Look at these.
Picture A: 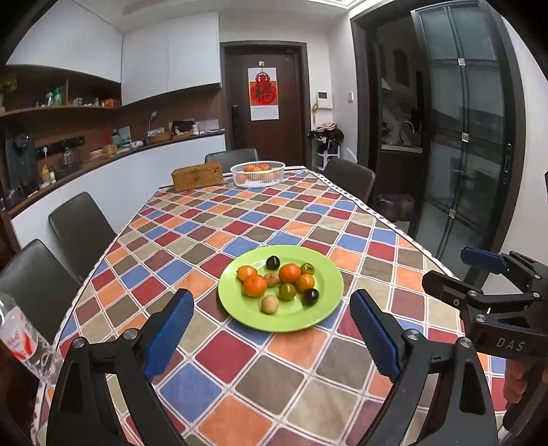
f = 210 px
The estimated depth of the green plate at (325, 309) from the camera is 30 centimetres.
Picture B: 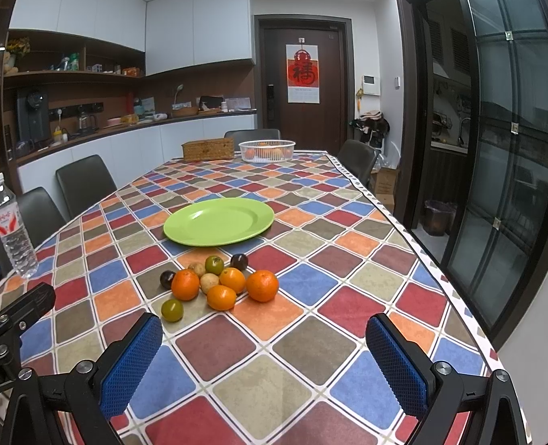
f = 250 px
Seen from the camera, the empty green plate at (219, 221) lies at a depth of 50 centimetres.
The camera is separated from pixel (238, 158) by 119 centimetres.
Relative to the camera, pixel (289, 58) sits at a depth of 218 centimetres.
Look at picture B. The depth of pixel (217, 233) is 45 centimetres.
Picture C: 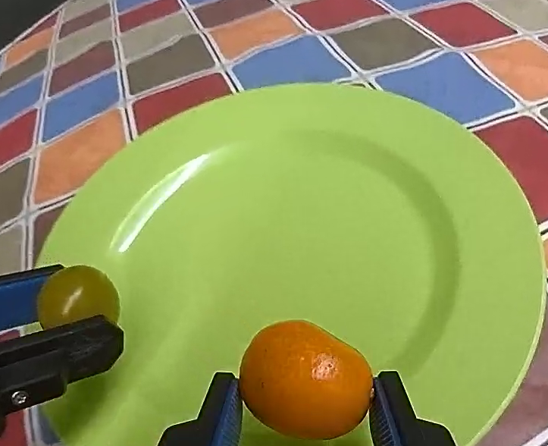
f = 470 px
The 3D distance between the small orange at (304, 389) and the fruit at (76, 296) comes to 8 centimetres.
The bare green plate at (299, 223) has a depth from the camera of 21 centimetres.
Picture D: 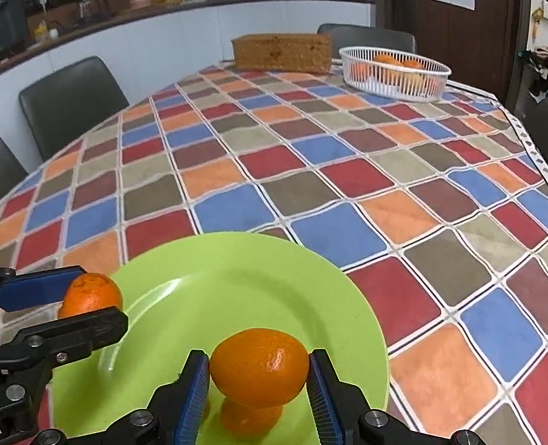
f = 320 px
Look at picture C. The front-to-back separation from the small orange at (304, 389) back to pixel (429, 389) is 3 centimetres.
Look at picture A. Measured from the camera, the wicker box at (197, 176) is 95 centimetres away.
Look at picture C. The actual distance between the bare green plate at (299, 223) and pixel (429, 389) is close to 10 centimetres.
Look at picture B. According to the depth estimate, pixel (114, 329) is 23 centimetres from the camera.
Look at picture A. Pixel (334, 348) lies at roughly 25 centimetres from the camera.
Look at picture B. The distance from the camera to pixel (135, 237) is 45 centimetres.
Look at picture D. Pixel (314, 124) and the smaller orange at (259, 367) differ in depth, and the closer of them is the smaller orange at (259, 367).
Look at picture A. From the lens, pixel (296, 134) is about 236 centimetres away.
